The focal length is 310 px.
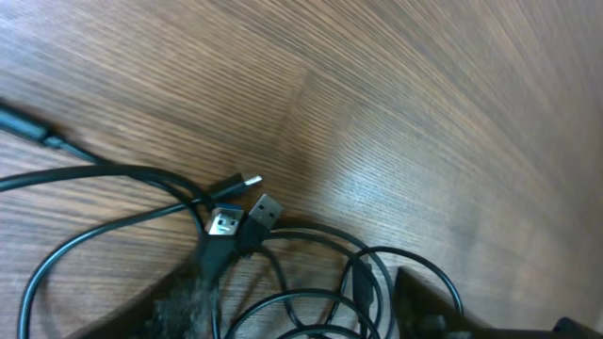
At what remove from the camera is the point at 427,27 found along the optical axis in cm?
19.6

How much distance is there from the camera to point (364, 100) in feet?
0.587

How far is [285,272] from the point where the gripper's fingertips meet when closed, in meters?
0.082

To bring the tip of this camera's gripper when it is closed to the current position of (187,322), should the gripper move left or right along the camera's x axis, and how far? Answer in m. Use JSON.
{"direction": "left", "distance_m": 0.030}

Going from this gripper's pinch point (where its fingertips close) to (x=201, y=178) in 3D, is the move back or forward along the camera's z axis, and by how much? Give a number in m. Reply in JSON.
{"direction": "forward", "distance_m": 0.041}

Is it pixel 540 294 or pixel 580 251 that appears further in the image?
pixel 580 251

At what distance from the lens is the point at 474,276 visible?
0.995ft

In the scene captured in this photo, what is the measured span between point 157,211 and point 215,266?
0.036 metres

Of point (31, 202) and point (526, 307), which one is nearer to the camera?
point (31, 202)

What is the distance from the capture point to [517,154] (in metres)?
0.302

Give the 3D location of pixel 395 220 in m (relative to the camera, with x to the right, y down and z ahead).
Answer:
(0.066, 0.036, 0.217)

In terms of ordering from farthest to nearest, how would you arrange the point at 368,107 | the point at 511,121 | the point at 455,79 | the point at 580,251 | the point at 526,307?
the point at 580,251, the point at 526,307, the point at 511,121, the point at 455,79, the point at 368,107

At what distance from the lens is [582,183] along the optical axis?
429 millimetres

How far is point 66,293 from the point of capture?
0.383 feet

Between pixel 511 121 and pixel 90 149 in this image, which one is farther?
pixel 511 121

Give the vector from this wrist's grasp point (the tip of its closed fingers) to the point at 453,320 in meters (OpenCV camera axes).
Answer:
(0.032, -0.003, -0.034)

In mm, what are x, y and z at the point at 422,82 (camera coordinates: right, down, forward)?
(80, -59, 203)

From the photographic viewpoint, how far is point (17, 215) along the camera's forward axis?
0.104 meters

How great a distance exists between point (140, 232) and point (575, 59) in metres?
0.443

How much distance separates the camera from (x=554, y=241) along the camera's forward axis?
414 mm

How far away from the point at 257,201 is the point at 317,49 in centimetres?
8.3

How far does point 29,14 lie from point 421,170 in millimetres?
220

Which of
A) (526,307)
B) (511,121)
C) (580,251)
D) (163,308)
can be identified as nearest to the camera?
(163,308)

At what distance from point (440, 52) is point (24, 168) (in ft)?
0.756

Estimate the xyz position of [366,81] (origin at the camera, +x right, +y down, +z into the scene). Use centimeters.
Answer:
(3.8, -5.2, 17.7)

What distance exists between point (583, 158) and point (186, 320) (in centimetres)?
53.2

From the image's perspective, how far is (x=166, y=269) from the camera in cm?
13.6
